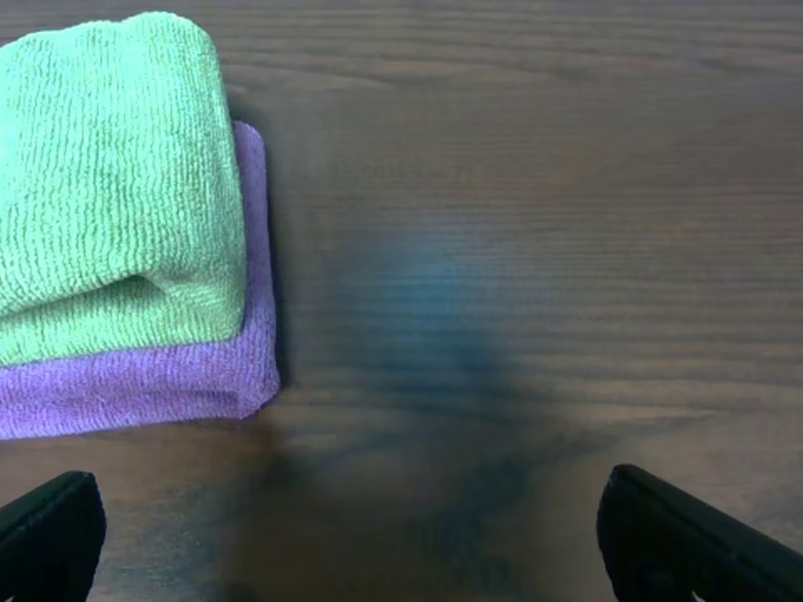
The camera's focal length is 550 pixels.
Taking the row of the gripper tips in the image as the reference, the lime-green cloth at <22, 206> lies above it.
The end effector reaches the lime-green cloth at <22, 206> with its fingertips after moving 8 cm to the left, 3 cm up and 6 cm forward.
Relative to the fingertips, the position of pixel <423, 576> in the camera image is lower.
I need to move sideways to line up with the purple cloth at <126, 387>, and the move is 7 cm to the left.
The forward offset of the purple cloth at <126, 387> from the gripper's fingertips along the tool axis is 7 cm.
